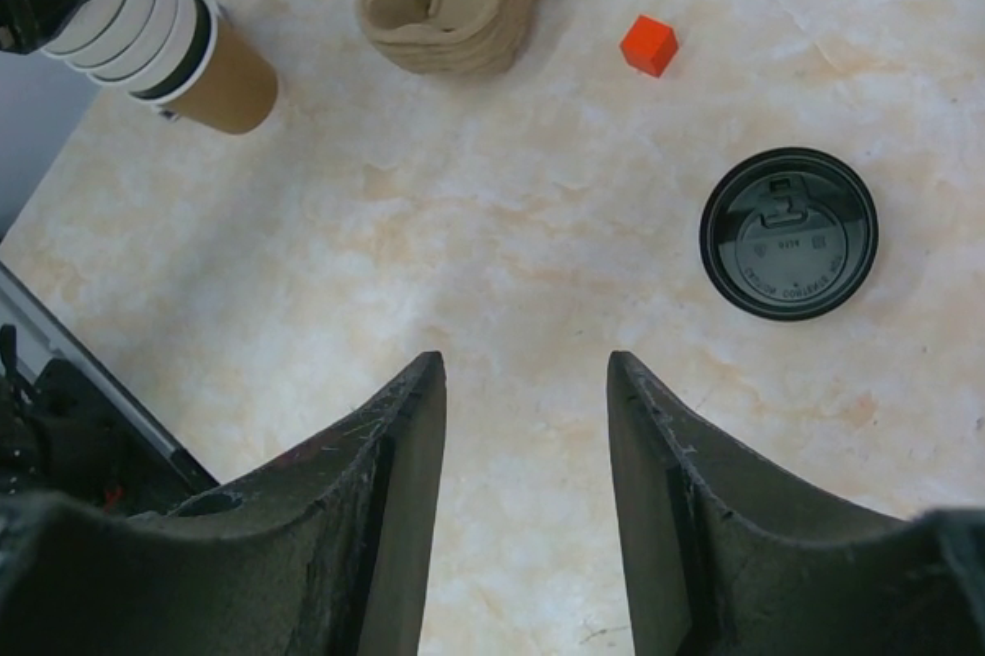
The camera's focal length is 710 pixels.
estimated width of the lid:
9.1 cm
